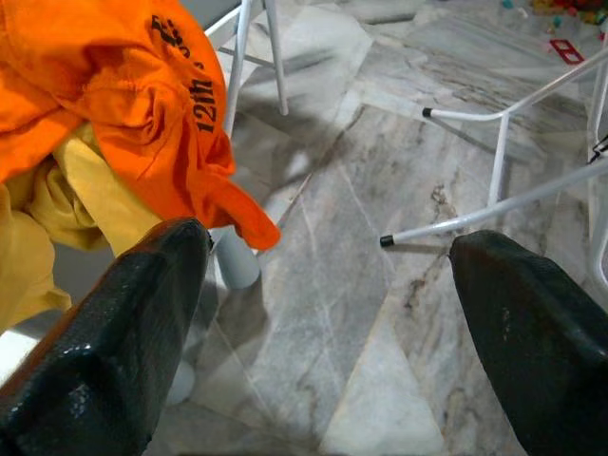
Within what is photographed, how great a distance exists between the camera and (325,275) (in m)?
0.878

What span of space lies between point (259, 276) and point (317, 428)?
12.99 inches

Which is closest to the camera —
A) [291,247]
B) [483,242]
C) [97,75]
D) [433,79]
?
[483,242]

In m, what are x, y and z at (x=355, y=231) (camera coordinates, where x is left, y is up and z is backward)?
(-0.124, -0.017, -0.945)

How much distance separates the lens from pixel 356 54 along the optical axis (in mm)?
1321

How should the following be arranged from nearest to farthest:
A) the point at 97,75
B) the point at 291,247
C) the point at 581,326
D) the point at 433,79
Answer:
the point at 581,326 → the point at 97,75 → the point at 291,247 → the point at 433,79

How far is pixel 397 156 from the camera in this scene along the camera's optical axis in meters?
1.080

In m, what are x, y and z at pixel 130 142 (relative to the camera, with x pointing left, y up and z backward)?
(0.112, 0.052, -0.244)

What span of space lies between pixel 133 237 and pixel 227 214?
78 millimetres

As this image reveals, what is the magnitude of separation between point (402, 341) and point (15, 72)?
0.772 m

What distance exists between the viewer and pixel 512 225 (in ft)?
3.189

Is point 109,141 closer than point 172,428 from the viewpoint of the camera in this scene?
Yes

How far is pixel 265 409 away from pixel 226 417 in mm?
74

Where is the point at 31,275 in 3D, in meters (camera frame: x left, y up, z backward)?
(0.168, -0.031, -0.234)

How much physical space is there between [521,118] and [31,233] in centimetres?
132.3

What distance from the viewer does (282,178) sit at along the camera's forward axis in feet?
3.343

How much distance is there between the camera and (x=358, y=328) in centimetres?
82.0

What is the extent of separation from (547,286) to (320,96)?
1204mm

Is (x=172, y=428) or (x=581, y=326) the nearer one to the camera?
(x=581, y=326)

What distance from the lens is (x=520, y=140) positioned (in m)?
1.143

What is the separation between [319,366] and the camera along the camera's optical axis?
0.775 m

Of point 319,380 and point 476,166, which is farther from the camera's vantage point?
point 476,166

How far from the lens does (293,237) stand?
3.036 feet
